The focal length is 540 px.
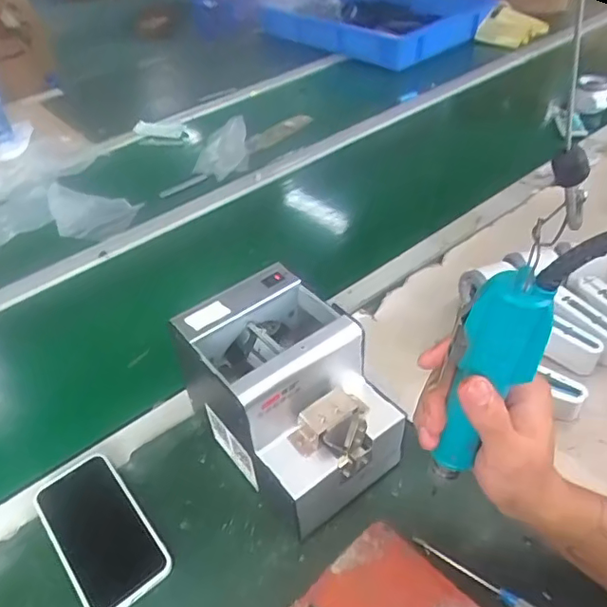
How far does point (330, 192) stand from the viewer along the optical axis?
47.27 inches

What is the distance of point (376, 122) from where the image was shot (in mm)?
1127

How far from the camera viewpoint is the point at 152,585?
1.442ft

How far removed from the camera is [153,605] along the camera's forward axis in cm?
43.0

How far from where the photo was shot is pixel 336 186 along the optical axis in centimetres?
117.3

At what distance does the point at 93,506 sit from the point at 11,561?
7.9 cm

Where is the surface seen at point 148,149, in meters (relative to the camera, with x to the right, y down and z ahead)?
(-0.297, -0.294, 1.028)

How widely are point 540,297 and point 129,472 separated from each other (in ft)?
1.36

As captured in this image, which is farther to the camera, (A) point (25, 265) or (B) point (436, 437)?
(A) point (25, 265)

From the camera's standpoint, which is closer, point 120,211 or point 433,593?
point 433,593

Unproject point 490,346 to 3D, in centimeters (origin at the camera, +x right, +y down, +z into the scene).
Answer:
(11.0, 2.5, 31.7)

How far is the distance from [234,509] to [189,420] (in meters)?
0.11

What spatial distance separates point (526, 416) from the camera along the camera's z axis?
0.35 metres

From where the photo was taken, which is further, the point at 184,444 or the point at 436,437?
the point at 184,444

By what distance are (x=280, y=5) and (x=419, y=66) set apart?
0.45 m

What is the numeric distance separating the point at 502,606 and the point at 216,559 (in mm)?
235

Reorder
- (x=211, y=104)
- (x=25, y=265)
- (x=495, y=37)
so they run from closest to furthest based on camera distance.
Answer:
(x=25, y=265), (x=211, y=104), (x=495, y=37)

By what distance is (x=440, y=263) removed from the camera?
0.74 m

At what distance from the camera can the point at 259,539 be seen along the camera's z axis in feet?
1.54

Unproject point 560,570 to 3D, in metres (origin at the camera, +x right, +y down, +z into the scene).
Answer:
(0.207, 0.216, 0.436)

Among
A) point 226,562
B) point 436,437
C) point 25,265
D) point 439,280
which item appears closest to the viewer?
point 436,437

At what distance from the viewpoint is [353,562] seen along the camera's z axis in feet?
1.35

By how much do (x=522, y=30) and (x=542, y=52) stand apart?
3.06 inches
